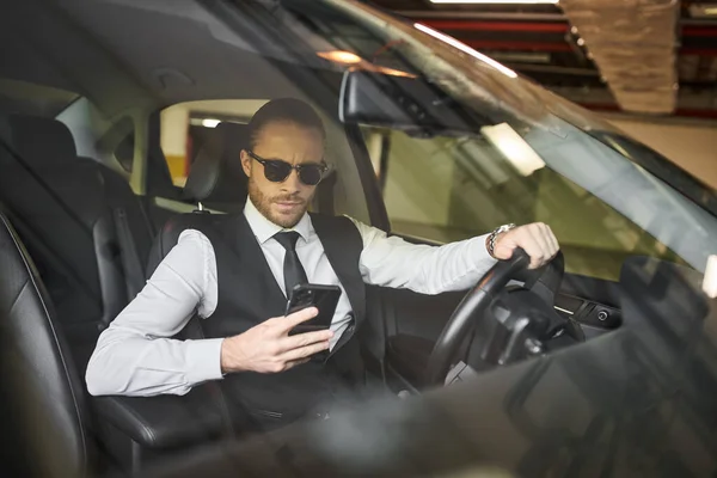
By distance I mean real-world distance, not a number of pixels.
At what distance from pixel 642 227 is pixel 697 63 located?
6647 mm

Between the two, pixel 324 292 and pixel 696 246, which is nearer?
pixel 324 292

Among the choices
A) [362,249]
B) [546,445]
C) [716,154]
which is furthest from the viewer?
[716,154]

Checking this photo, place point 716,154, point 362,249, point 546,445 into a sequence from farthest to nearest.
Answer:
point 716,154 → point 362,249 → point 546,445

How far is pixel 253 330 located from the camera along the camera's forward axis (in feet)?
2.64

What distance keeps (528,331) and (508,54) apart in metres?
7.05

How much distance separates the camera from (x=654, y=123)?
7.18m

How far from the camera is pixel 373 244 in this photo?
927mm

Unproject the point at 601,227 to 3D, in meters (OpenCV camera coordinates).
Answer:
(0.34, -0.02, 1.05)

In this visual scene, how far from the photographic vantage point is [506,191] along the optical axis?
3.21ft

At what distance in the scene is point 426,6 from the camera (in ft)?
20.5

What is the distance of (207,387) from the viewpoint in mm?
804

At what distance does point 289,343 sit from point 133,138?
12.2 inches

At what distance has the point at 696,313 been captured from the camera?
97 centimetres

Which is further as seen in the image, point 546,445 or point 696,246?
point 696,246

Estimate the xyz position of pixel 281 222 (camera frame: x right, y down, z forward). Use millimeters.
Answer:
(-87, -18, 843)

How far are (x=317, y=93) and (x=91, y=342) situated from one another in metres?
0.40

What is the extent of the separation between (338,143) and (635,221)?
1.49ft

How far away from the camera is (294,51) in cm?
102

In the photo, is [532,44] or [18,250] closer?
[18,250]

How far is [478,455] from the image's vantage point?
754mm

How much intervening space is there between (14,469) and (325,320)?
413 mm

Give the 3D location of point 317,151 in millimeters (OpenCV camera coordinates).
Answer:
(-48, -102, 864)
